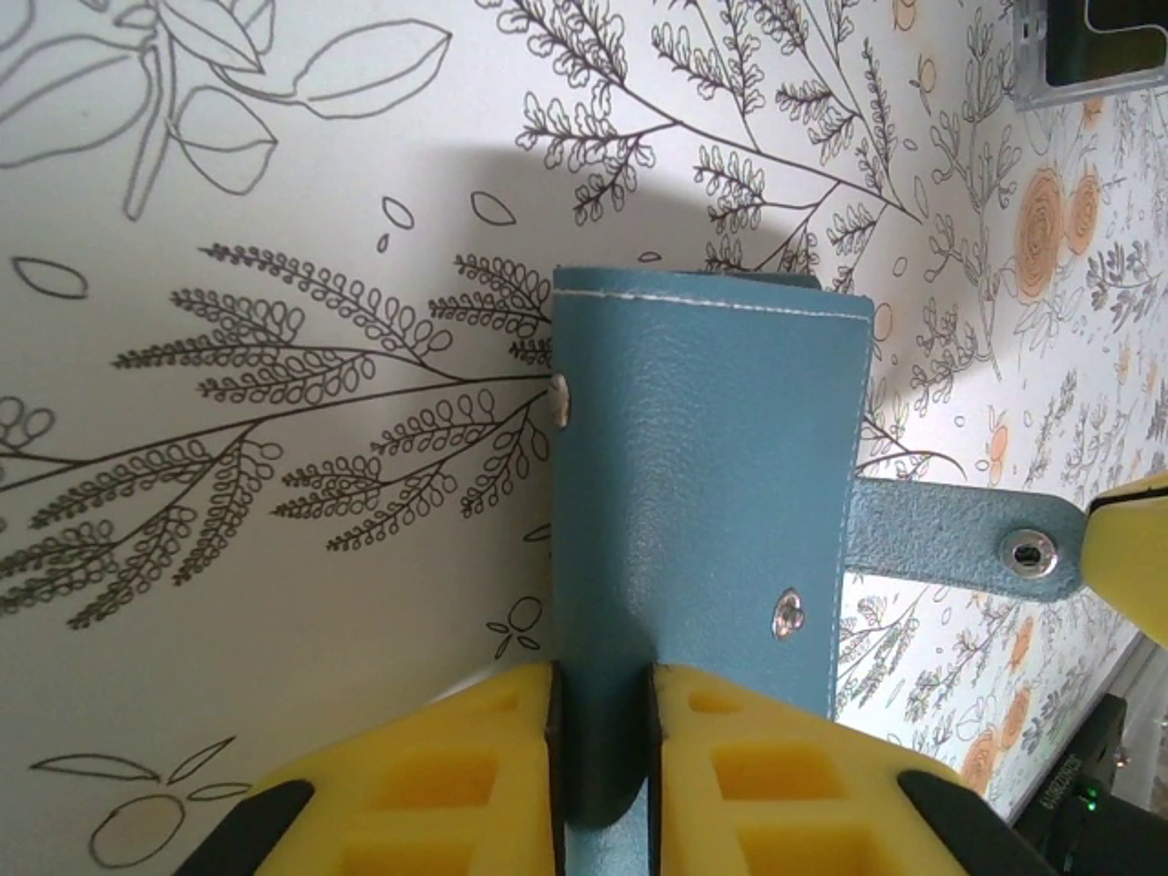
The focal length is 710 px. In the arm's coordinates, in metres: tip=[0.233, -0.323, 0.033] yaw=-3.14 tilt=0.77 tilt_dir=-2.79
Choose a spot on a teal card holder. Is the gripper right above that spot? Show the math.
Teal card holder: pixel (703, 475)
Spot straight below the gripper: (603, 699)
Offset right in the image ≈ 0.012 m
Offset up in the image ≈ 0.029 m
Image right, in the arm's axes = (cos(yaw), sin(yaw)) = (cos(-3.14), sin(-3.14)) = (-1.000, -0.002)
Image up, in the arm's axes = (-sin(yaw), cos(yaw)) = (0.002, -1.000)
Move = offset right * image right + offset up * image up = 0.012 * (-1.000, -0.002) + 0.029 * (0.002, -1.000) = (-0.012, -0.029) m
Goal = tip + move = (0.233, -0.323) + (-0.012, -0.029) = (0.221, -0.352) m
Distance to move = sqrt((-0.012)^2 + (-0.029)^2) = 0.031 m
Lined up (within 0.02 m)? 0.031 >= 0.02, so no
